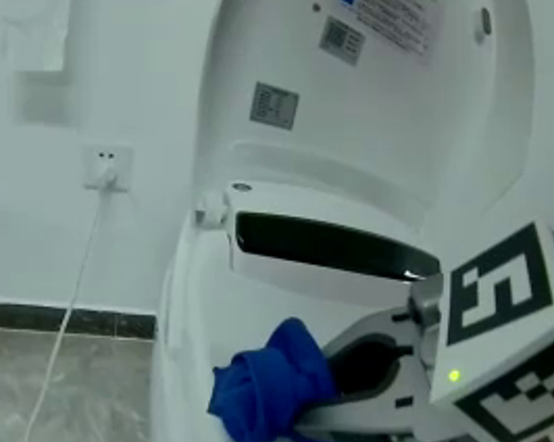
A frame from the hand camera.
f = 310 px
Of the two, the point at (71, 351) and the cloth seen at (278, 397), the farther is the point at (71, 351).
Along the camera's viewing axis, the point at (88, 201) is 54.0 cm out.
The distance from the point at (259, 111) to the cloth seen at (278, 397) is 28.0 cm.
The depth of the point at (163, 334) is 28.4 cm.
Relative to the camera, the point at (71, 367) sits at a depth of 56.4 cm.
Between the point at (259, 111) and the point at (17, 305), the greater distance from the camera belongs to the point at (17, 305).
Looking through the camera, the point at (119, 257) is about 60.7 cm away.
